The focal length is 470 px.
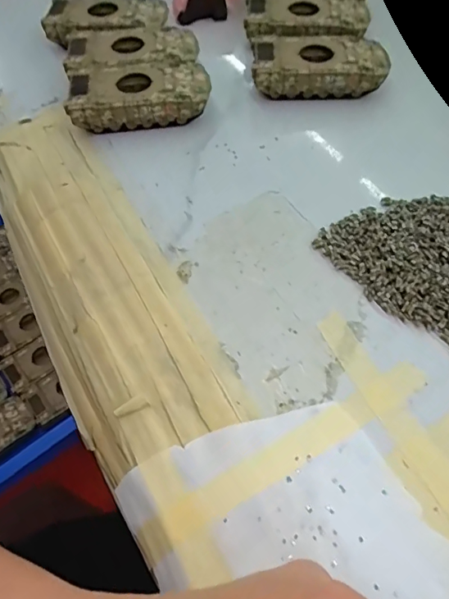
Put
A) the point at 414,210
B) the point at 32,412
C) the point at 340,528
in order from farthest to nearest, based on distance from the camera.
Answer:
the point at 32,412 > the point at 414,210 > the point at 340,528

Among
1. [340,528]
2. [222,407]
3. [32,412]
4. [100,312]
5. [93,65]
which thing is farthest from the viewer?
[32,412]

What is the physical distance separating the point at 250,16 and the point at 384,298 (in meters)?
0.261

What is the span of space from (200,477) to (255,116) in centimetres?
25.3

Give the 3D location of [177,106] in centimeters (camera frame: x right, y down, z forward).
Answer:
(-3.2, -13.1, 31.9)

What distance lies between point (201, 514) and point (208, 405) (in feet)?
0.151

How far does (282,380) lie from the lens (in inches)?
9.01

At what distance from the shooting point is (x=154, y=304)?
245 mm

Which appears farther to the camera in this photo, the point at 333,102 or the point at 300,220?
the point at 333,102

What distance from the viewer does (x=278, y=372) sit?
0.232m

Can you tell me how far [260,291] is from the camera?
0.258 metres

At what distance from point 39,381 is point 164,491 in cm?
37.5

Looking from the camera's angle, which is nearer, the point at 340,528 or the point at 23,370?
the point at 340,528

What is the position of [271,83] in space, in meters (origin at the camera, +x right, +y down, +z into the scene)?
(0.033, -0.153, 0.334)

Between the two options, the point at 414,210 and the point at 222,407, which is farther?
the point at 414,210

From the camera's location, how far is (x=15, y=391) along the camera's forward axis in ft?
1.715

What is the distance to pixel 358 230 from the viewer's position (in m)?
0.272

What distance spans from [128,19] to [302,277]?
0.269m

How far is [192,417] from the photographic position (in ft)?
0.706

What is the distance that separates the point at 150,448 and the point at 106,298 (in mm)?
84

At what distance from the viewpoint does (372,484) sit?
20.2 centimetres

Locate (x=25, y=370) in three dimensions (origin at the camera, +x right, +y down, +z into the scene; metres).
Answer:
(-0.226, 0.081, 0.536)

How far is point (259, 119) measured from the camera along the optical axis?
13.44 inches
